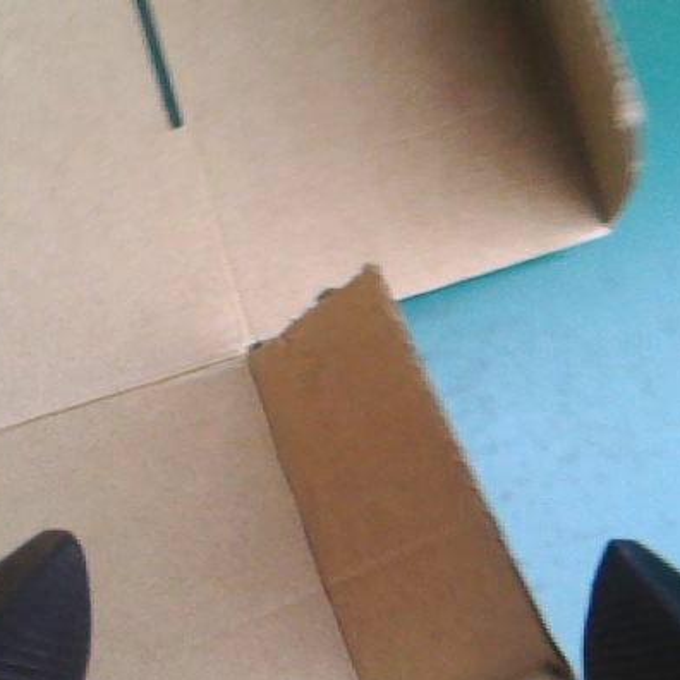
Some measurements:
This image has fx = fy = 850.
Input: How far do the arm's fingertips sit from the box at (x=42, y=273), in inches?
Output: 5.3 inches
